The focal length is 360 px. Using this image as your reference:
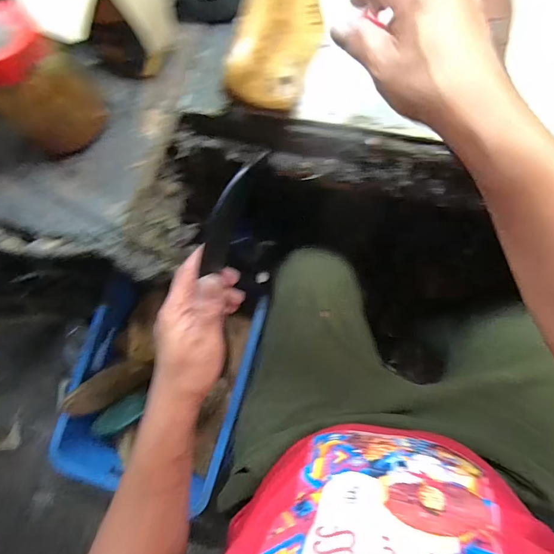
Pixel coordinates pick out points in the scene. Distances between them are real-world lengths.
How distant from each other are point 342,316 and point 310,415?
144 millimetres

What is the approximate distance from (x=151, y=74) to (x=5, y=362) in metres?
1.027

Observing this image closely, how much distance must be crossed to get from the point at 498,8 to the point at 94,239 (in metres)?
0.472

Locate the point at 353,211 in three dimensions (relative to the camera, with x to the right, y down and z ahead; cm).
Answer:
(20.7, -17.4, 97.7)

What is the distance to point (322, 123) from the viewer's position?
377mm

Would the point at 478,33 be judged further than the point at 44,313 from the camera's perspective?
No

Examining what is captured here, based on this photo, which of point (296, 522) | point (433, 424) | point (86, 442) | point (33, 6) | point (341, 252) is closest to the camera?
point (296, 522)

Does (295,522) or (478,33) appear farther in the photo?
(295,522)

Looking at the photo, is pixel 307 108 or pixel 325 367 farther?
pixel 325 367

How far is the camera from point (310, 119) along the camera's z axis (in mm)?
376

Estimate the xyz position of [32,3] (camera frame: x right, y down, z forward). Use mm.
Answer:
(-208, -232, 314)

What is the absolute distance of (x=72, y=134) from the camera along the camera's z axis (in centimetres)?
35.4

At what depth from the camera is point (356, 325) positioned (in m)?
0.523

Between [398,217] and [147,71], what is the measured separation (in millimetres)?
741

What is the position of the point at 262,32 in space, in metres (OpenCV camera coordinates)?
(-0.013, -0.227, 0.342)

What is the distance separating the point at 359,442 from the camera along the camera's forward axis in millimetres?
369

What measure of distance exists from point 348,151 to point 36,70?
0.289 m

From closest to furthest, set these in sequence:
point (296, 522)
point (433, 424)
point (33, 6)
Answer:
1. point (296, 522)
2. point (33, 6)
3. point (433, 424)

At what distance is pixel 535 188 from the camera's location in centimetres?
22.0

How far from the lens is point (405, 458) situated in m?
0.338

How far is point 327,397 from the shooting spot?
501mm

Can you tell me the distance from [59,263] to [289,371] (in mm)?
937

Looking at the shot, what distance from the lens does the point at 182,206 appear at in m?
0.497
